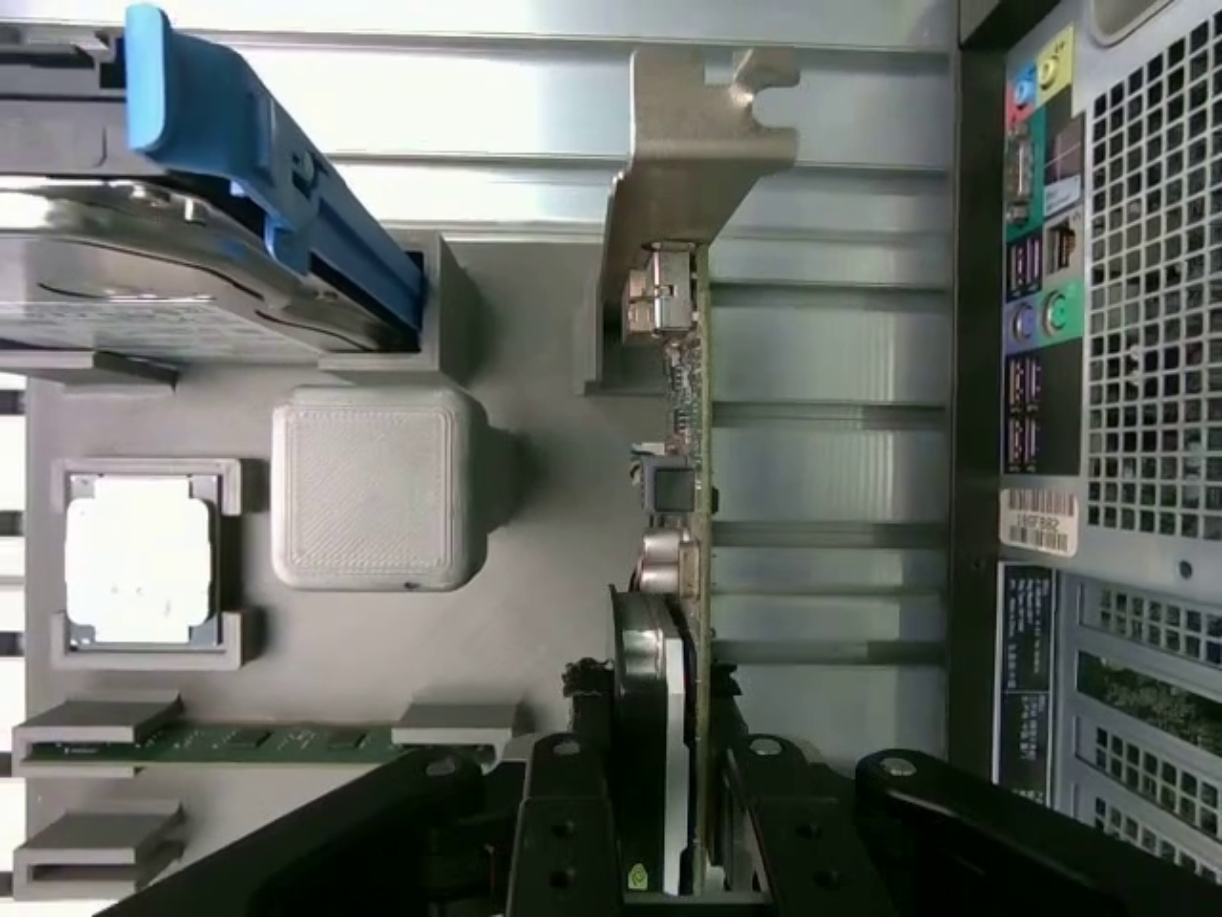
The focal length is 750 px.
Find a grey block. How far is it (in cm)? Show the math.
Pixel: (373, 488)
Opposite edges: (272, 486), (482, 486)
Span in pixels = 482 − 272 = 210 px
True span ≈ 2.9 cm
Depth = focal length × true span / span in pixels = 750 × 2.9 / 210 = 10.4 cm
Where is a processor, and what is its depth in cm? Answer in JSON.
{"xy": [136, 556], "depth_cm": 22.4}
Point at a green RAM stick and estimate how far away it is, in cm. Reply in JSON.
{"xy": [249, 744], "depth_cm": 22.3}
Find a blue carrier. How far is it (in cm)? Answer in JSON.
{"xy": [270, 180], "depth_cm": 10.3}
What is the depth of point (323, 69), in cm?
24.7
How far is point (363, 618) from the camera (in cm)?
24.3
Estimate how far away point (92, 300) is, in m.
0.14
